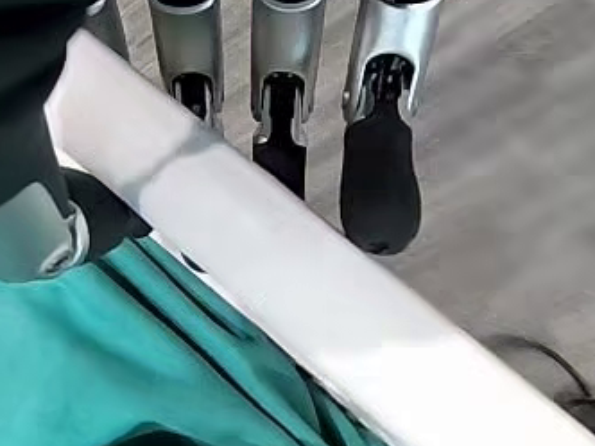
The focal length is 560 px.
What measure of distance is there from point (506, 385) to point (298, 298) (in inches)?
1.63

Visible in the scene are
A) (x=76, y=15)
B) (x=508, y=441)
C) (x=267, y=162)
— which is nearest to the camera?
(x=76, y=15)

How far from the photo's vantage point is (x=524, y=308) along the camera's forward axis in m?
0.679

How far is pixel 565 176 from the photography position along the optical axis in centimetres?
68.9

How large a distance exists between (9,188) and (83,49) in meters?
0.050

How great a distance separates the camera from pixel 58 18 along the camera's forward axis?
0.060 metres

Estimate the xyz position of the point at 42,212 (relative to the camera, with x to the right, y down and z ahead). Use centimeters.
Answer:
(-4.0, -0.2, 8.5)

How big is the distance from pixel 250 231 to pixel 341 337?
0.027m

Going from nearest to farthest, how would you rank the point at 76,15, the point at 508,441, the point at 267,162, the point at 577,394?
the point at 76,15 < the point at 508,441 < the point at 267,162 < the point at 577,394

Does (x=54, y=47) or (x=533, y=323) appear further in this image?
(x=533, y=323)

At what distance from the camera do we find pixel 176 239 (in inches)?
4.26

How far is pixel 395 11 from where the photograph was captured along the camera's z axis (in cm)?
11.6

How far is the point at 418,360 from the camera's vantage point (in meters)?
0.108

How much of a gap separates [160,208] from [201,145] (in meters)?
0.015

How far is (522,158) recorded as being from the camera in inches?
28.02

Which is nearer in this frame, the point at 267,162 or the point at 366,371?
the point at 366,371

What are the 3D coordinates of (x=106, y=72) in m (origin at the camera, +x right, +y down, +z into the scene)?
(-0.039, -0.031, 0.113)

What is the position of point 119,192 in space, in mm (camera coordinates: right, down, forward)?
(-35, -6, 109)

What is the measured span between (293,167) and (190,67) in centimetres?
3.6

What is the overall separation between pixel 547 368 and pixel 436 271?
0.525ft

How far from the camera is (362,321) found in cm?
10.8

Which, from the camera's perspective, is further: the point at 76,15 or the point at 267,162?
the point at 267,162

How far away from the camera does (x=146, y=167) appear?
10.9 centimetres
